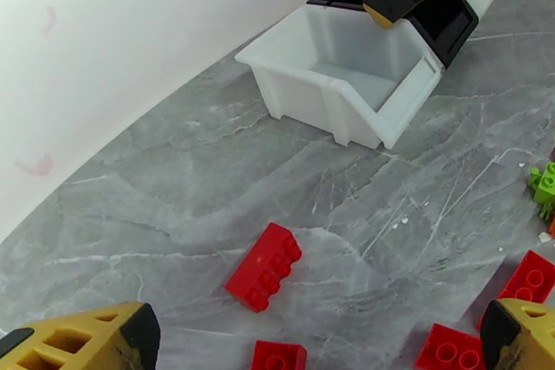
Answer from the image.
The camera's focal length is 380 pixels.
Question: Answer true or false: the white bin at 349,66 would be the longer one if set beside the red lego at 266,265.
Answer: true

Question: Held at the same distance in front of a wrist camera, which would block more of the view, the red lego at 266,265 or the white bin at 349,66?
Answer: the white bin

